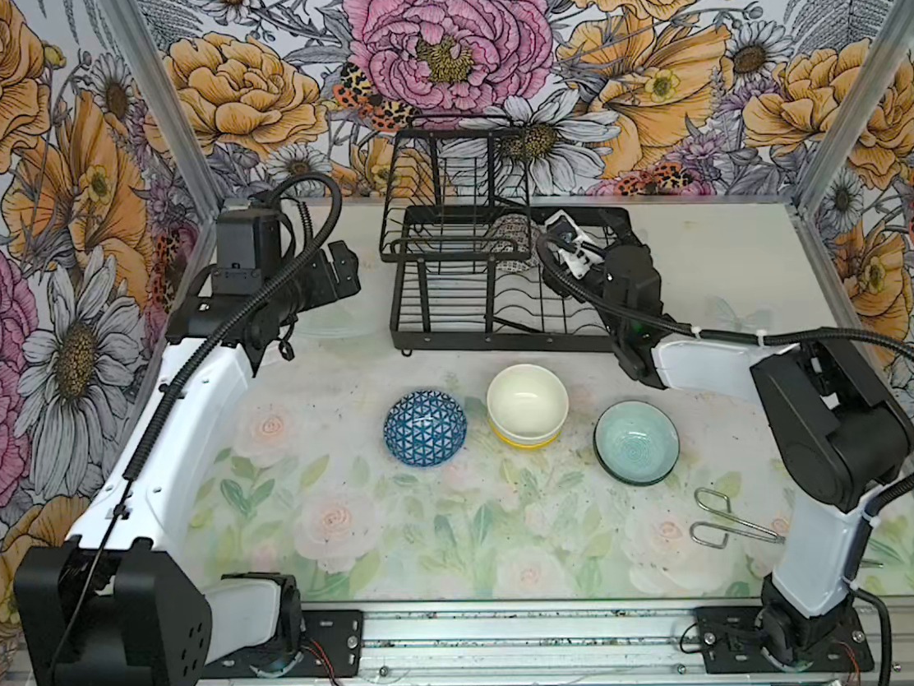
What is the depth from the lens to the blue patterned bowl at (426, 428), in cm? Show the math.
Edge pixels: (389, 410), (462, 446)
True size: about 11.8 cm
Apparent size = sqrt((462 - 389)^2 + (446 - 410)^2) = 81 px
Focal length: about 620 px
Depth = focal length * true size / apparent size = 620 * 11.8 / 81 = 90.3 cm
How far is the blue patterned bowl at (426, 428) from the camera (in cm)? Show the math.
Edge pixels: (408, 464), (443, 392)
True size: about 11.2 cm
Apparent size = sqrt((443 - 408)^2 + (464 - 392)^2) = 80 px
Depth = focal length * true size / apparent size = 620 * 11.2 / 80 = 86.8 cm
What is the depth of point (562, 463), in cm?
90.4
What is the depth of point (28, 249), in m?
0.776
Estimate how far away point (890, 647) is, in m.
0.700
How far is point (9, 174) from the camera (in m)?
0.741
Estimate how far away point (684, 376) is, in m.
0.688
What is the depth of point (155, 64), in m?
1.019
